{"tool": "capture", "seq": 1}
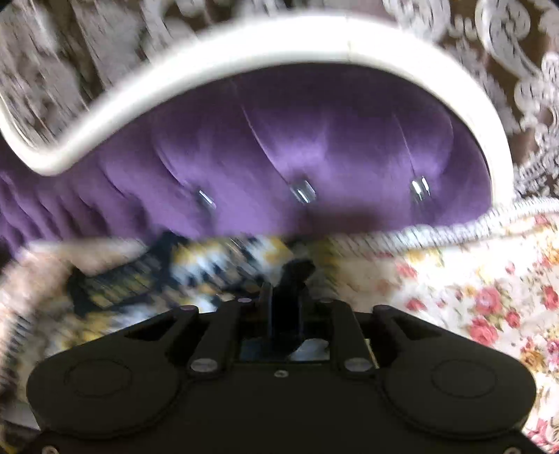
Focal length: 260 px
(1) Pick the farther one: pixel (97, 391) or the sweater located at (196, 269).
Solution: The sweater located at (196, 269)
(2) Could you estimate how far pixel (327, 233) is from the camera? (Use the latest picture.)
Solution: 21.7 centimeters
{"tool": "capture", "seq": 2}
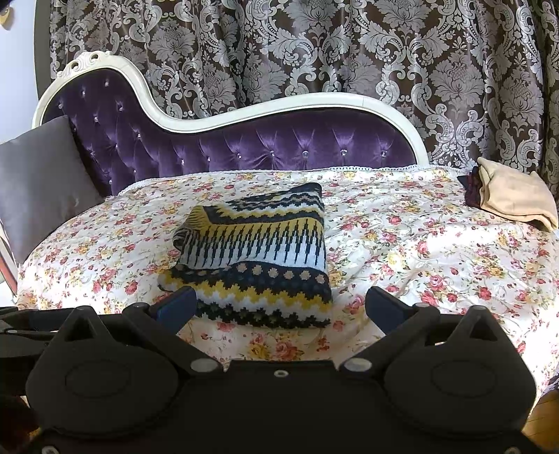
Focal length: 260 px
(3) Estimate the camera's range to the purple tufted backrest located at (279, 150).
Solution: 63.5 centimeters
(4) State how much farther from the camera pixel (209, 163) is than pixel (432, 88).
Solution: 20.5 centimeters
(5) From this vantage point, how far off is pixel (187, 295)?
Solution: 11.6 centimeters
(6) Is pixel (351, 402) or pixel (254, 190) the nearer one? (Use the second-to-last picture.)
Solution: Pixel (351, 402)
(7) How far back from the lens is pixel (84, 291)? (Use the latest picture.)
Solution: 34.1 centimeters
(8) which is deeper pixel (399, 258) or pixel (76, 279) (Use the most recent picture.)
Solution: Pixel (76, 279)
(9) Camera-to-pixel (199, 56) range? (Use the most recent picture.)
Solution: 62.4 centimeters
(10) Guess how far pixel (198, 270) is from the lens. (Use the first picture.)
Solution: 21.8 centimeters
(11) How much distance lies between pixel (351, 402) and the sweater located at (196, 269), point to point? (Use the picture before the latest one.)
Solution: 19.8 centimeters
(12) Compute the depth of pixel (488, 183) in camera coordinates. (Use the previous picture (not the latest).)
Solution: 17.6 centimeters
